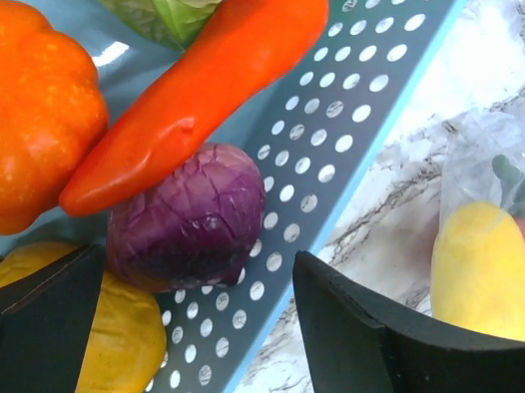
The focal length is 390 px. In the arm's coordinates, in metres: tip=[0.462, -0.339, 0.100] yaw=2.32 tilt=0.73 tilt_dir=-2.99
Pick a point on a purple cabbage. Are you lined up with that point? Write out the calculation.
Purple cabbage: at (185, 233)
Going straight down, the gripper lands at: (194, 260)
Error right in the picture ~ -0.005 m
Error up in the picture ~ 0.013 m
Picture right, in the arm's axes = (cos(yaw), sin(yaw)) = (cos(2.32), sin(2.32)) = (-0.681, 0.732)
Picture up, in the arm's axes = (-sin(yaw), cos(yaw)) = (-0.732, -0.681)
Move = error right * picture right + error up * picture up = -0.005 * (-0.681, 0.732) + 0.013 * (-0.732, -0.681) = (-0.006, -0.013) m
New position = tip + move = (0.462, -0.339) + (-0.006, -0.013) = (0.456, -0.352) m
Length of the move = sqrt((-0.006)**2 + (-0.013)**2) = 0.014 m
Lined up (within 0.02 m)? 0.014 < 0.02, so yes
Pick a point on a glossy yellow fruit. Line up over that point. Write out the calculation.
Glossy yellow fruit: at (125, 351)
Going straight down, the gripper lands at: (194, 260)
Error right in the picture ~ -0.025 m
Error up in the picture ~ -0.045 m
Picture right, in the arm's axes = (cos(yaw), sin(yaw)) = (cos(2.32), sin(2.32)) = (-0.681, 0.732)
Picture up, in the arm's axes = (-sin(yaw), cos(yaw)) = (-0.732, -0.681)
Move = error right * picture right + error up * picture up = -0.025 * (-0.681, 0.732) + (-0.045) * (-0.732, -0.681) = (0.050, 0.012) m
New position = tip + move = (0.462, -0.339) + (0.050, 0.012) = (0.512, -0.327) m
Length of the move = sqrt(0.050**2 + 0.012**2) = 0.051 m
Lined up already (within 0.02 m)? 0.051 >= 0.02, so no
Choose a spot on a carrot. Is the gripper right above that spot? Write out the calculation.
Carrot: at (271, 17)
Going straight down, the gripper lands at: (194, 260)
Error right in the picture ~ 0.038 m
Error up in the picture ~ 0.090 m
Picture right, in the arm's axes = (cos(yaw), sin(yaw)) = (cos(2.32), sin(2.32)) = (-0.681, 0.732)
Picture up, in the arm's axes = (-sin(yaw), cos(yaw)) = (-0.732, -0.681)
Move = error right * picture right + error up * picture up = 0.038 * (-0.681, 0.732) + 0.090 * (-0.732, -0.681) = (-0.092, -0.033) m
New position = tip + move = (0.462, -0.339) + (-0.092, -0.033) = (0.370, -0.372) m
Length of the move = sqrt((-0.092)**2 + (-0.033)**2) = 0.098 m
Lined up (within 0.02 m)? 0.098 >= 0.02, so no
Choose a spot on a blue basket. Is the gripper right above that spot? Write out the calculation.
Blue basket: at (313, 131)
Going straight down, the gripper lands at: (194, 260)
Error right in the picture ~ 0.073 m
Error up in the picture ~ 0.044 m
Picture right, in the arm's axes = (cos(yaw), sin(yaw)) = (cos(2.32), sin(2.32)) = (-0.681, 0.732)
Picture up, in the arm's axes = (-sin(yaw), cos(yaw)) = (-0.732, -0.681)
Move = error right * picture right + error up * picture up = 0.073 * (-0.681, 0.732) + 0.044 * (-0.732, -0.681) = (-0.082, 0.023) m
New position = tip + move = (0.462, -0.339) + (-0.082, 0.023) = (0.380, -0.316) m
Length of the move = sqrt((-0.082)**2 + 0.023**2) = 0.085 m
Lined up (within 0.02 m)? 0.085 >= 0.02, so no
